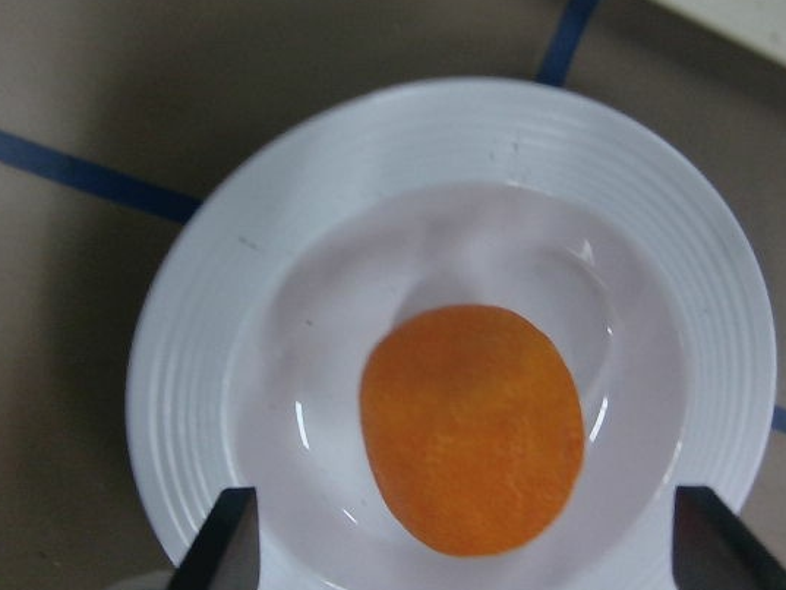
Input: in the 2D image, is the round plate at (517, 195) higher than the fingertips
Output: Yes.
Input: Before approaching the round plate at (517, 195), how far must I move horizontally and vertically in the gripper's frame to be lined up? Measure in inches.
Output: You'd move 1.0 in to the right and 2.9 in up.
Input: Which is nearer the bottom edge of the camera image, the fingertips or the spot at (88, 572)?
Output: The spot at (88, 572) is closer to the bottom edge than the fingertips.
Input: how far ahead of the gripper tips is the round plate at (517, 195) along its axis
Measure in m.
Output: It's 0.072 m.
